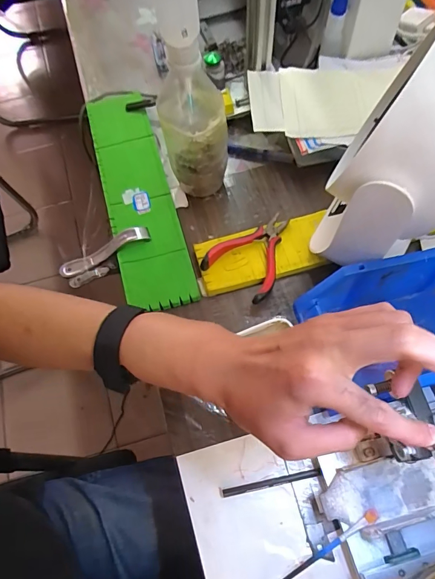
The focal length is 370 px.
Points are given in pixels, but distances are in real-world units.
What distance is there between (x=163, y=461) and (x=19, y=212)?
1.202 metres

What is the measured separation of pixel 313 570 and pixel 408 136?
0.362m

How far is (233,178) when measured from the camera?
53.2cm

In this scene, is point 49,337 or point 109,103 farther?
point 109,103

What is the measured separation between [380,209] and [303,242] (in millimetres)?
137

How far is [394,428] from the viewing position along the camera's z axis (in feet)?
0.635

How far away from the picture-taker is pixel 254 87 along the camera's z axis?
0.514 meters

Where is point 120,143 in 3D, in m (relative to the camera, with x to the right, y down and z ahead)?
(-0.135, -0.197, 0.566)

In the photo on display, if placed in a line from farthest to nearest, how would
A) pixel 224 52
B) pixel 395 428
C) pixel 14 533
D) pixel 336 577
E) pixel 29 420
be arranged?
pixel 29 420 > pixel 224 52 > pixel 14 533 > pixel 336 577 > pixel 395 428

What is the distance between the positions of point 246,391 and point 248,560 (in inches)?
7.43

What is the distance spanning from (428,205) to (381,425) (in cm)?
19.5

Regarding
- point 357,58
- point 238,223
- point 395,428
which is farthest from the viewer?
point 357,58

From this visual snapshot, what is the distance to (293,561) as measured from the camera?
292mm

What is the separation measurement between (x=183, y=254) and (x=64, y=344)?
200mm

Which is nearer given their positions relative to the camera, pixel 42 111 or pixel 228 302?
pixel 228 302

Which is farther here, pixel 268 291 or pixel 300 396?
pixel 268 291

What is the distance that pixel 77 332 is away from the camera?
0.946 ft

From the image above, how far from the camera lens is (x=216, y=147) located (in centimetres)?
45.3

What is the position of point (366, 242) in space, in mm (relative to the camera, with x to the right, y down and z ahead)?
(138, -40, 355)

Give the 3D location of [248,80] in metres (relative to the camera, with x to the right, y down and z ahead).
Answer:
(0.040, -0.255, 0.520)

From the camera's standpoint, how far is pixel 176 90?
1.526ft

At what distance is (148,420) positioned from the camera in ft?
3.398

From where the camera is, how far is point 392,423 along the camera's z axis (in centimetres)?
19.4
